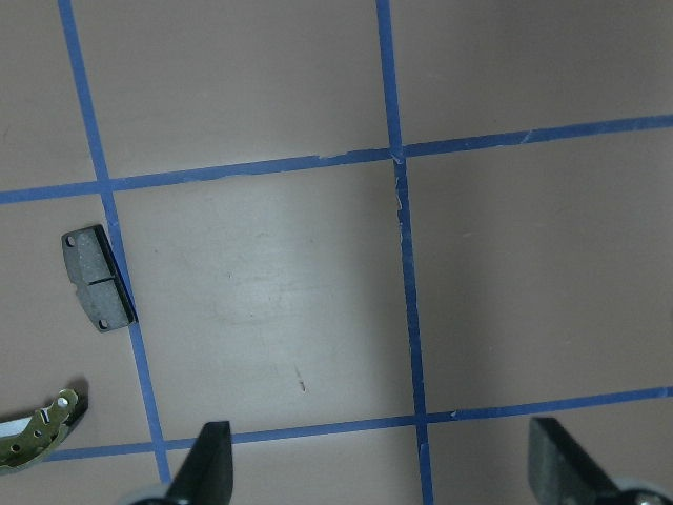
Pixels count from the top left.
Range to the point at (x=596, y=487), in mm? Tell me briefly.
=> The point at (x=596, y=487) has a depth from the camera of 109 millimetres.
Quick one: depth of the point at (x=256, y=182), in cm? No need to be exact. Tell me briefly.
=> The camera sees the point at (x=256, y=182) at a depth of 40 centimetres.
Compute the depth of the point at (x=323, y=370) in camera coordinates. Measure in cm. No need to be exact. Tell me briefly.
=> The point at (x=323, y=370) sits 43 centimetres from the camera.
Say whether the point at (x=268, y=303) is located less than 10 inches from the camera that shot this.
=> no
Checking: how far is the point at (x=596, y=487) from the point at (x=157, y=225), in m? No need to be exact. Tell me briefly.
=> The distance separating the point at (x=596, y=487) and the point at (x=157, y=225) is roughly 0.37 metres.
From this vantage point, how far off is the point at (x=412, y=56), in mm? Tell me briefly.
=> Measured from the camera, the point at (x=412, y=56) is 377 millimetres away.
